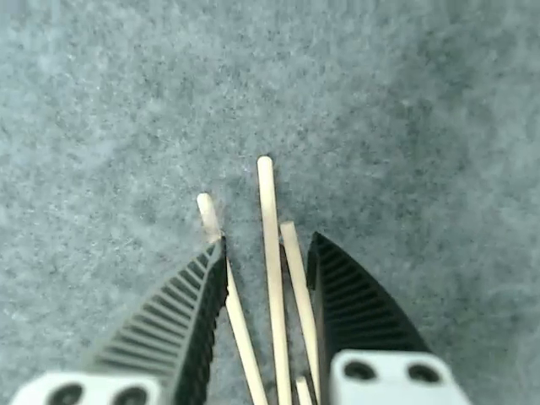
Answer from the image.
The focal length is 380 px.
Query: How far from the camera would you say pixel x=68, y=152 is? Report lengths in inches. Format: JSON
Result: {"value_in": 5}
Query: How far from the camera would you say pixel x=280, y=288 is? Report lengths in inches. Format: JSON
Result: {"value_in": 6}
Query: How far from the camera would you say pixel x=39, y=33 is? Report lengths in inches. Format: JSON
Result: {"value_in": 5}
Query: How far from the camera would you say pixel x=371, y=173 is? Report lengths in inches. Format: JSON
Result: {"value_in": 6}
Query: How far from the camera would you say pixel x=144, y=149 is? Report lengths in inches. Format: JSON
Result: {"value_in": 5}
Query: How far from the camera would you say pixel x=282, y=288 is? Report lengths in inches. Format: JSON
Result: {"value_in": 6}
